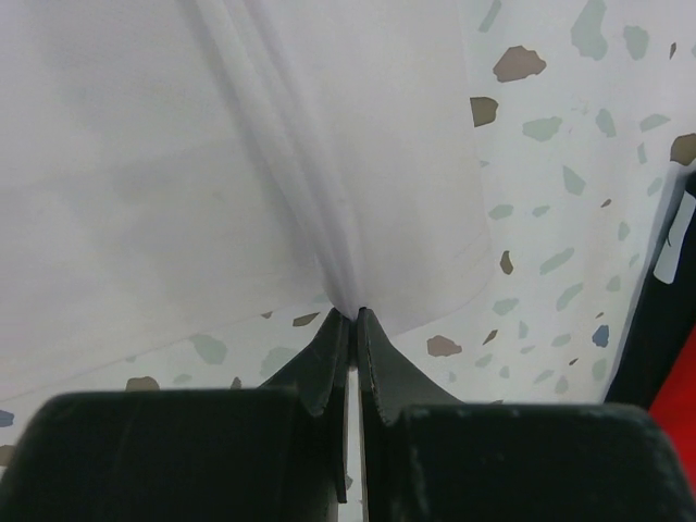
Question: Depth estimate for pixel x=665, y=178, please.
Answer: Around 20.1 centimetres.

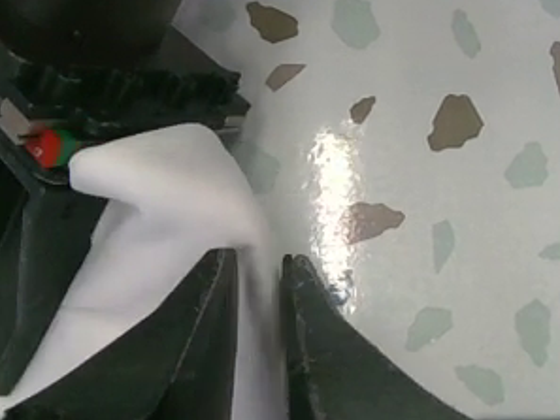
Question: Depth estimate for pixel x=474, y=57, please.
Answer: Around 22.5 centimetres.

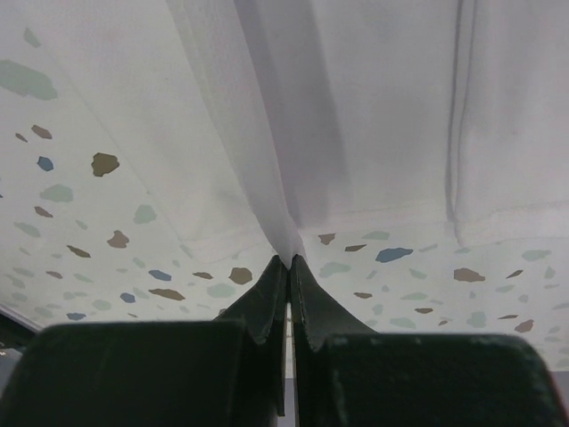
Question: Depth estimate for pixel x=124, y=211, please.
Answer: Around 19.8 centimetres.

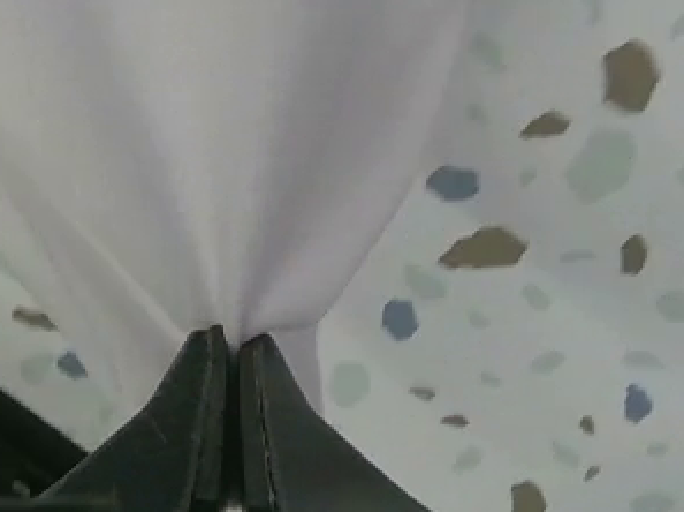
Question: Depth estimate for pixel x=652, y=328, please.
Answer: Around 30.7 centimetres.

